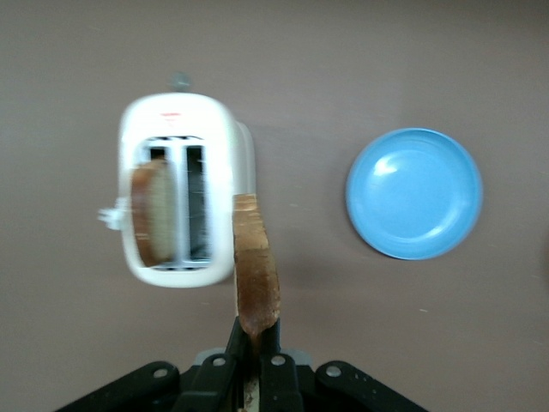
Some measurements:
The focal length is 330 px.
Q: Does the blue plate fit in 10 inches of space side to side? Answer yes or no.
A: yes
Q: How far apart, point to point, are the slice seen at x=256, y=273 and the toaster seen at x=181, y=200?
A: about 10.2 inches
